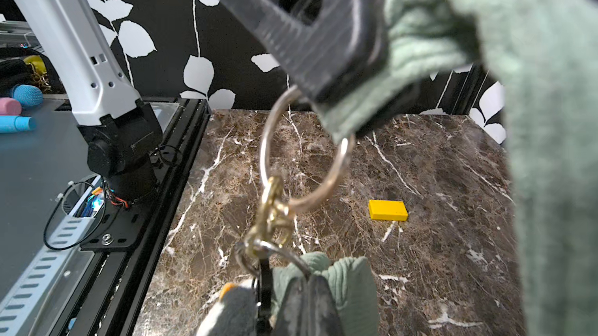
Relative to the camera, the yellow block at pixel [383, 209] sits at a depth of 43.8cm.
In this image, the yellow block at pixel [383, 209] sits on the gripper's right.
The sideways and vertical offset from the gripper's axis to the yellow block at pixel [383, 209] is 12.7cm to the right and 21.1cm down.
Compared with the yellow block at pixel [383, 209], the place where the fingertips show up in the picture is lower.
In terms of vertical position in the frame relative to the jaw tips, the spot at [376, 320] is further down.
